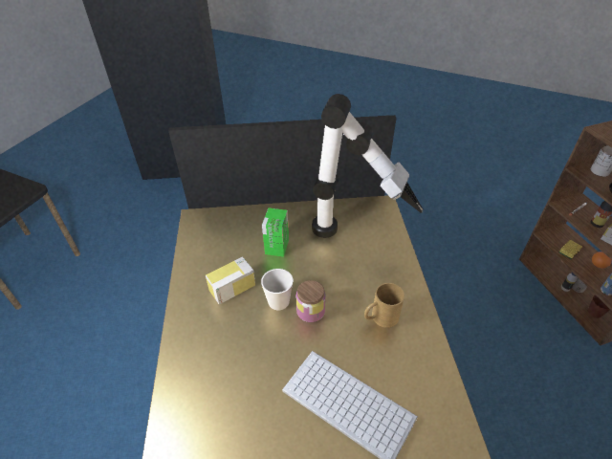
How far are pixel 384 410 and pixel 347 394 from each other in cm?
9.4

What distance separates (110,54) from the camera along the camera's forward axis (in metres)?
2.287

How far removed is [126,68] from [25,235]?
1.105 meters

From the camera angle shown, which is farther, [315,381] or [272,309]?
[272,309]

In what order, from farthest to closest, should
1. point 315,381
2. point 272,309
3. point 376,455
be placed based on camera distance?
point 272,309, point 315,381, point 376,455

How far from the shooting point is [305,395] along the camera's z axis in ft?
3.525

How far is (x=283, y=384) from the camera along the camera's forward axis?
3.648 feet

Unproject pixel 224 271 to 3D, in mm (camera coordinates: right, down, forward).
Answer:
(-237, 121, 1285)

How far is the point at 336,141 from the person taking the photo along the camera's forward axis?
4.025 ft

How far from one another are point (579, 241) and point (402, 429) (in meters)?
1.638

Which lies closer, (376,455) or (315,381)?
(376,455)

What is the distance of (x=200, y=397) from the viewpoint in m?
1.091

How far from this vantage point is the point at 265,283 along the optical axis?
1254 millimetres

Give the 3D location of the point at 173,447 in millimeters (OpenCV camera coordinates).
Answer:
(-301, 495, 1008)

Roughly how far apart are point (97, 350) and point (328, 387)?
1.342m

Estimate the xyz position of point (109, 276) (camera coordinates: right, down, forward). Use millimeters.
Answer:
(-1014, 244, 2285)

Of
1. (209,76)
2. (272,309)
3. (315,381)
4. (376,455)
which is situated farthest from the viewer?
(209,76)

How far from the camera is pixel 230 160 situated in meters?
1.627

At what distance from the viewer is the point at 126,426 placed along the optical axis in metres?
1.743

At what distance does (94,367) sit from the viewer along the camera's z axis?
192.2 centimetres

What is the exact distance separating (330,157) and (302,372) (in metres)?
0.591

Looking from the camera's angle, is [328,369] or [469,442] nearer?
[469,442]

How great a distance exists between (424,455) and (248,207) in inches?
37.80
